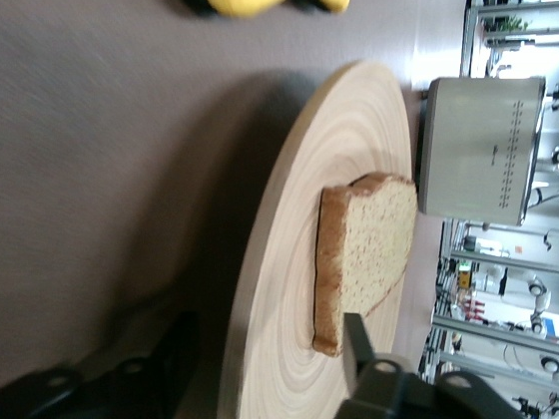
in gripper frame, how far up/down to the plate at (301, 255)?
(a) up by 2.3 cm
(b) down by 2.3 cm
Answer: a
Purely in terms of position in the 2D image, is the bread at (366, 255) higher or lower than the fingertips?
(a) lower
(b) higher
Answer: b
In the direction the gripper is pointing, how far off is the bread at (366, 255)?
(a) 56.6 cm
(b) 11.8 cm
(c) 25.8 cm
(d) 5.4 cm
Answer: b
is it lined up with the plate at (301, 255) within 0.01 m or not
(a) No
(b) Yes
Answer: a
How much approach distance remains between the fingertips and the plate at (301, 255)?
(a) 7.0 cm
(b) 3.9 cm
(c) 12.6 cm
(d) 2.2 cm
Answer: a
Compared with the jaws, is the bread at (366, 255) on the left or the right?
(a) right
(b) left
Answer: a
